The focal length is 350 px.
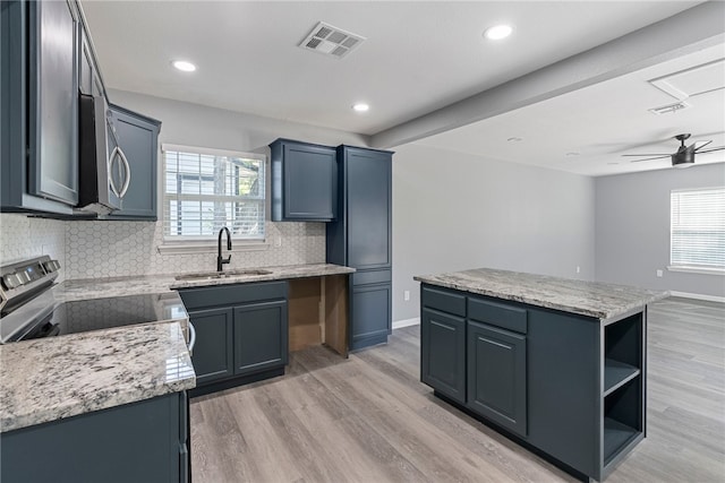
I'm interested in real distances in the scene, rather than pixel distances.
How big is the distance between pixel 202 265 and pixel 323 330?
1.54 metres

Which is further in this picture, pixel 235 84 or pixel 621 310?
pixel 235 84

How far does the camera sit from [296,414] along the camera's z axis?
2.53 metres

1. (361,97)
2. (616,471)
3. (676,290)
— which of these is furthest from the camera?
(676,290)

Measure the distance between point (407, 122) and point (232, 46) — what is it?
2.09 metres

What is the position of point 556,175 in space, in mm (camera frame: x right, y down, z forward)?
(3887, -1314, 6922)

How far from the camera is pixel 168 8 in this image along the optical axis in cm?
189

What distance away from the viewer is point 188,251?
3.27 meters

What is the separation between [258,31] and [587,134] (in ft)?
13.3

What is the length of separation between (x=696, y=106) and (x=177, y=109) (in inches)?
194

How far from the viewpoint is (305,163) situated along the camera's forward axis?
3.61m

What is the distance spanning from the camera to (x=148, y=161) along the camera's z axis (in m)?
2.69

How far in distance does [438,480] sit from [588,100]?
3339mm

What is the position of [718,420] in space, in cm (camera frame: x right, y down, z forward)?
(250, 126, 243)

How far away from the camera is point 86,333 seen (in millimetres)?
1380

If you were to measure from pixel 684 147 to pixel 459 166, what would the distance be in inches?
110

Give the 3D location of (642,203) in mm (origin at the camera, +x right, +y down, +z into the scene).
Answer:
(5735, -788, 7078)

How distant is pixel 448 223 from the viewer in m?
5.18

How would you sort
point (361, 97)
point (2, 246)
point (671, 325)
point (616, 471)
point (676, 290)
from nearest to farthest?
point (2, 246) → point (616, 471) → point (361, 97) → point (671, 325) → point (676, 290)

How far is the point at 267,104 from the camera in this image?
10.9 ft

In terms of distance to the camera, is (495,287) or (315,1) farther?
(495,287)

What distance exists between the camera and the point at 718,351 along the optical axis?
12.4ft

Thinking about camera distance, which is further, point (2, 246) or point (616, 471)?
point (616, 471)
